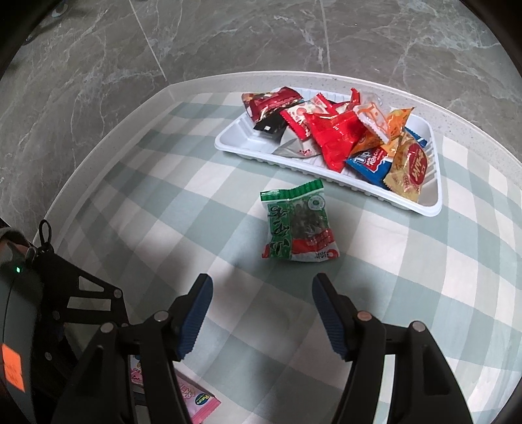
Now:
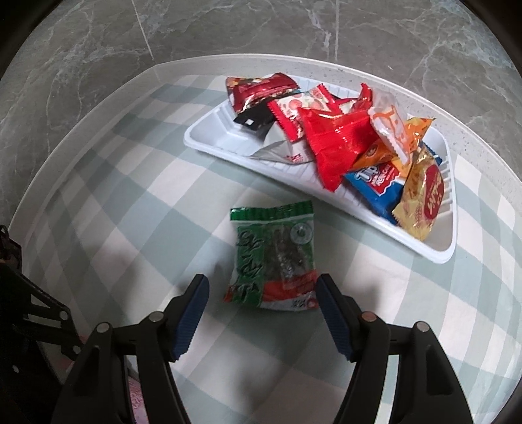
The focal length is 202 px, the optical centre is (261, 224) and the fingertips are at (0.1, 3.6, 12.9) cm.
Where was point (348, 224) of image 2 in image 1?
[352, 197]
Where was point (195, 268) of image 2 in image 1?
[234, 241]
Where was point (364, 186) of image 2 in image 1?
[361, 167]
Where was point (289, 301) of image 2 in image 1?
[313, 254]
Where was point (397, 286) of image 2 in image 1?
[398, 239]
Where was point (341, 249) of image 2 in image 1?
[348, 216]
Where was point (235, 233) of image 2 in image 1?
[266, 209]
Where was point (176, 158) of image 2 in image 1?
[207, 161]
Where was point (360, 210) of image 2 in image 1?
[359, 183]
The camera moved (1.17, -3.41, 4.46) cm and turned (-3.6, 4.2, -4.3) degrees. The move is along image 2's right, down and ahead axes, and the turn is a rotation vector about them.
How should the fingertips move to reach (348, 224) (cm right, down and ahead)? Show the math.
In image 1: (352, 197)
Lens distortion: small
Without the rotation = (352, 197) rotated by (3.6, -4.2, 4.3) degrees = (338, 191)
Shift in y = 191 - 224 = -33 px
Pixels from centre = 191 - 224 = -33 px
Depth = (focal length * move down - pixels from centre * move ahead) / shift = (202 * (-3.41) - (-33) * 4.46) / (-33) = (-688.82 - (-147.18)) / (-33) = -541.64 / (-33) = 16.4 cm
Right of the camera ~ 7.6 cm
Down from the camera ~ 0.0 cm
Offset = (right, down, depth) - fingertips = (7.6, 0.0, 16.4) - (0.1, 3.6, 12.9) = (7.5, -3.6, 3.5) cm
Would the fingertips close on that exact spot? no
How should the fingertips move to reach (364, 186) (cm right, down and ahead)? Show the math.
In image 1: (361, 167)
Lens distortion: too large to triangulate
Estimated depth ~ 14.9 cm
Right of the camera ~ 8.5 cm
Down from the camera ~ -3.1 cm
Offset = (right, down, depth) - fingertips = (8.5, -3.1, 14.9) - (0.1, 3.6, 12.9) = (8.4, -6.7, 2.0) cm
Would the fingertips close on that exact spot? no
